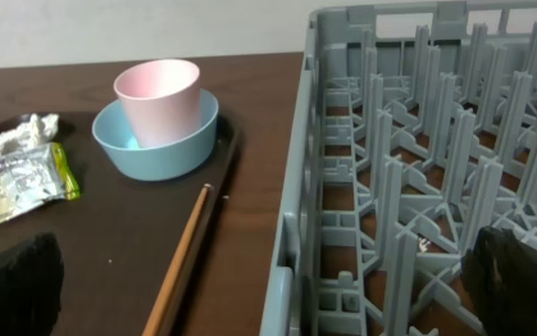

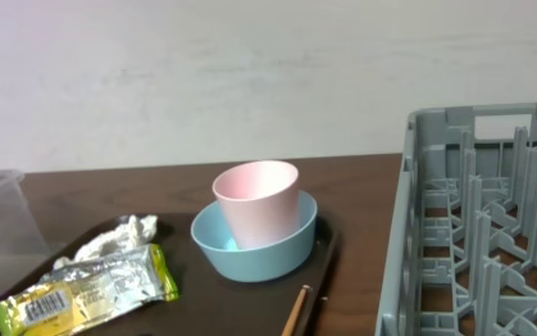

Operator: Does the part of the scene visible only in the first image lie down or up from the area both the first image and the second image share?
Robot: Down.
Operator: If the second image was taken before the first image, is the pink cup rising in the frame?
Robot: Yes.
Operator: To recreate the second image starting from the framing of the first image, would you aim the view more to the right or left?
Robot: Left.
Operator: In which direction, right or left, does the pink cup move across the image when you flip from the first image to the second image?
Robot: Right.
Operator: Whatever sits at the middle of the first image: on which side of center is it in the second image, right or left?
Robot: Right.
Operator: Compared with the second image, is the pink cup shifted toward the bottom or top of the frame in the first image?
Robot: Top.
